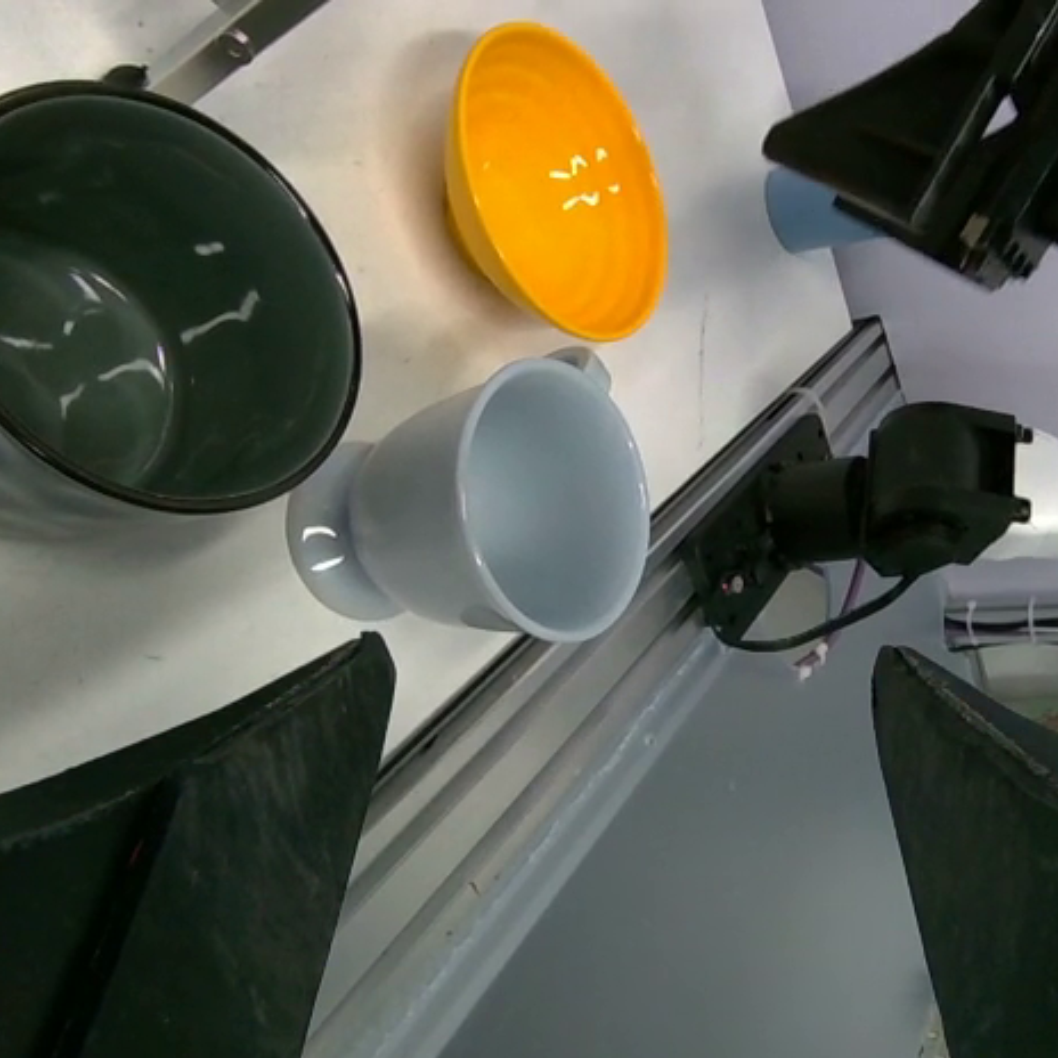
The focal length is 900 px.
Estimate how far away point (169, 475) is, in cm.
25.2
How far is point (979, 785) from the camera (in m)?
0.098
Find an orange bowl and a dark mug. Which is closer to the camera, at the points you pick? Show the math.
Orange bowl: pixel (555, 199), depth ≈ 39.9 cm
Dark mug: pixel (149, 324), depth ≈ 25.2 cm
Comparison: 25.2 < 39.9
Answer: dark mug
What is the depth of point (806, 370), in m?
0.646
